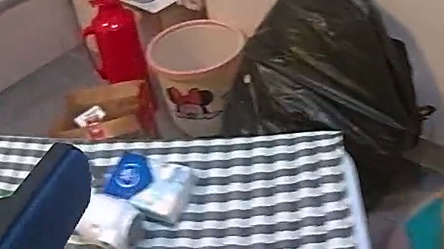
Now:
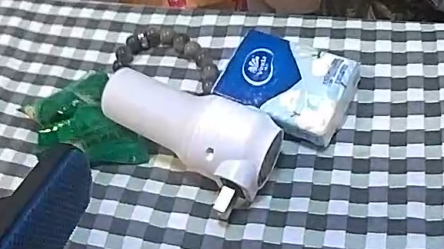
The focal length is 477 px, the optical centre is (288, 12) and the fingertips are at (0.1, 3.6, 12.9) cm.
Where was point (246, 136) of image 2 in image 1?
[116, 215]
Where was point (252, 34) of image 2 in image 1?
[126, 155]
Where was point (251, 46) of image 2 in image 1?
[124, 163]
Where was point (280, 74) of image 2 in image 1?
[141, 179]
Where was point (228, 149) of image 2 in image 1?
[105, 223]
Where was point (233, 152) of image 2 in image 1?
[108, 225]
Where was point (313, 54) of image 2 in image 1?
[162, 165]
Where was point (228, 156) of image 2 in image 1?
[105, 228]
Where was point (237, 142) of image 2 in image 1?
[110, 219]
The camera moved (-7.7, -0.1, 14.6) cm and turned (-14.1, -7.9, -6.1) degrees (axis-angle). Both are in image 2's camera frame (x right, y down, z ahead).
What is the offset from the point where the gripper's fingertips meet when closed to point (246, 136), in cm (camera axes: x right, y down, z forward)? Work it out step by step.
Same point in image 1: (116, 215)
Lens distortion: too large to triangulate
Depth by eye ≈ 22.4 cm
Right of the camera ≈ -2.0 cm
Down from the camera ≈ 6.0 cm
Offset = (right, down, depth) - fingertips = (-2.0, 6.0, 22.4) - (0.1, 3.6, 12.9) = (-2.1, 2.4, 9.5) cm
Between the fingers? no
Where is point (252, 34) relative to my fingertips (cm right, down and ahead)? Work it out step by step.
Same point in image 1: (126, 155)
Lens distortion: too large to triangulate
Depth by eye ≈ 29.5 cm
Right of the camera = (x - centre x) × depth / focal length = (252 - 288) × 29.5 / 477 = -2.2 cm
Down from the camera = (y - centre y) × depth / focal length = (34 - 12) × 29.5 / 477 = 1.4 cm
Offset = (right, down, depth) - fingertips = (-2.2, 1.4, 29.5) - (0.1, 3.6, 12.9) = (-2.3, -2.2, 16.6) cm
Between the fingers? no
